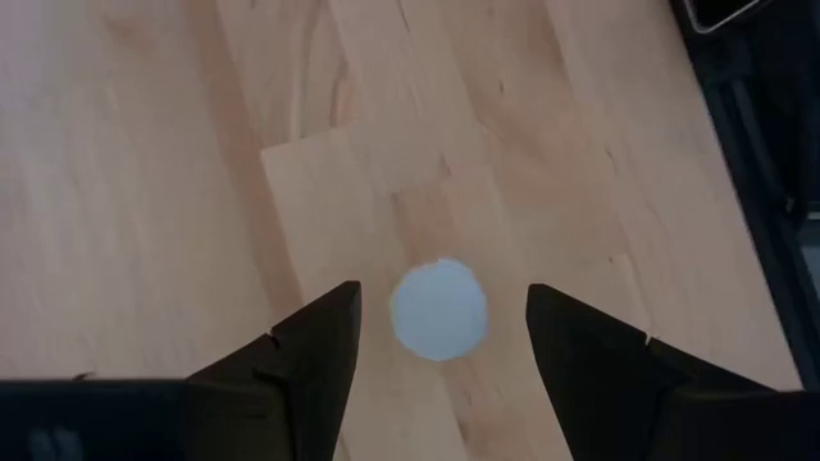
Input: Report fingertip-to-round white cap range.
Output: roughly 0.3 inches
